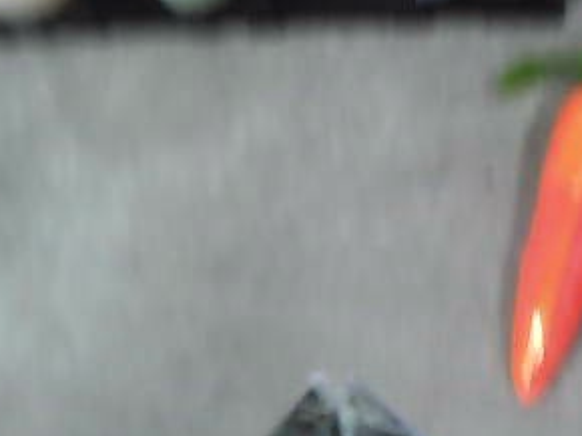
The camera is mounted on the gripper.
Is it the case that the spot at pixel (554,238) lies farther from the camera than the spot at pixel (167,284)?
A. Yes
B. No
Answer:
B.
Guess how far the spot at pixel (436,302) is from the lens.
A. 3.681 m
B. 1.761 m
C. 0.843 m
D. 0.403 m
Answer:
D.
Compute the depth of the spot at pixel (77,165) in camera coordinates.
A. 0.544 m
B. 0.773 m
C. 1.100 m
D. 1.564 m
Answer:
A.
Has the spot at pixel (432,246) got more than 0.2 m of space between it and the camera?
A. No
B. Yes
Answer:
B.
